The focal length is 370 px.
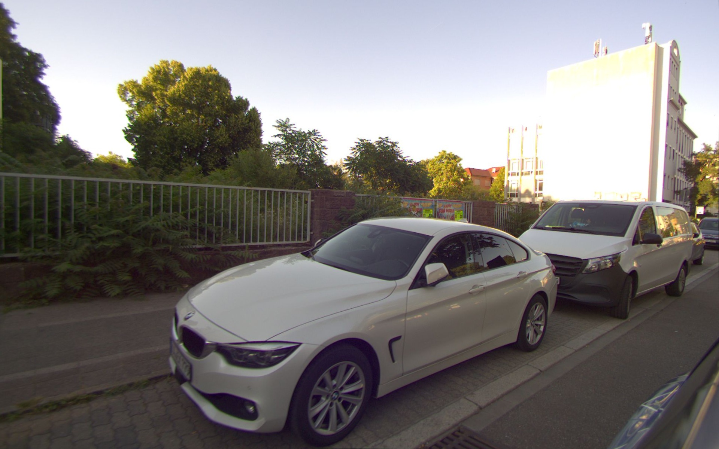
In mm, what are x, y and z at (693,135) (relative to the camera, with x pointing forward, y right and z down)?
(61925, 56415, -13609)

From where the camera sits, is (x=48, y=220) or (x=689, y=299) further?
(x=689, y=299)

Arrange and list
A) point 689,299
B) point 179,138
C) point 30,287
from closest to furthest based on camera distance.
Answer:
point 30,287
point 689,299
point 179,138

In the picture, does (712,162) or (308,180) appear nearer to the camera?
(308,180)

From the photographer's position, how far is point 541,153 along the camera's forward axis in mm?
62122

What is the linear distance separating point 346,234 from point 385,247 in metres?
0.76

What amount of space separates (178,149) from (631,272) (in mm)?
47254

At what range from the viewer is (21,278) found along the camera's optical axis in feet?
16.1

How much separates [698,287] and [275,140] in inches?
759

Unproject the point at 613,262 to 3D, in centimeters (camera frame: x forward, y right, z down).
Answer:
(566, 394, 61)

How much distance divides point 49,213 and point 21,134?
2002 centimetres

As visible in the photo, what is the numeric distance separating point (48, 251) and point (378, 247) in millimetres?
4547

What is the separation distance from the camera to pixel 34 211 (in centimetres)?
541

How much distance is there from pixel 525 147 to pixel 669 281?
207 feet

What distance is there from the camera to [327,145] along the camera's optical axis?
23392 mm

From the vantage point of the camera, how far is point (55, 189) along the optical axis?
5.97 metres

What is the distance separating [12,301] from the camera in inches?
190

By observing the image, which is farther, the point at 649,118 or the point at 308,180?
the point at 649,118

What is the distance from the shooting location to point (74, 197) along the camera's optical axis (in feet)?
17.7

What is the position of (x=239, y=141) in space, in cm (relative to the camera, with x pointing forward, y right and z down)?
(4744, -1476, -969)

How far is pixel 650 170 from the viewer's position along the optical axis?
4434cm

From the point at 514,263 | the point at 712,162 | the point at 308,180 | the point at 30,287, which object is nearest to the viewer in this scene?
the point at 514,263

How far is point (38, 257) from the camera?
17.6ft
